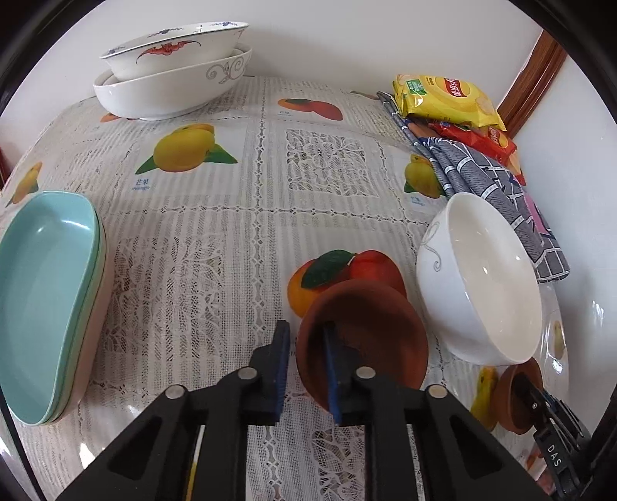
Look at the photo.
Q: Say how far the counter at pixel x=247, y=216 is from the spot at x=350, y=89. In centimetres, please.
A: about 34.4 cm
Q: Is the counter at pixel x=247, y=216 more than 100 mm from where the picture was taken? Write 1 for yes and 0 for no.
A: 1
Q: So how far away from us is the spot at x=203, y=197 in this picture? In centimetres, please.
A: about 15.6 cm
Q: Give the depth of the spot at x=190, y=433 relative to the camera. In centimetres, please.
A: about 5.6 cm
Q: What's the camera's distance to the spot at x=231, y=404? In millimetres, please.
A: about 61 mm
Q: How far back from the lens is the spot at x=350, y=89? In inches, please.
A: about 12.7 in
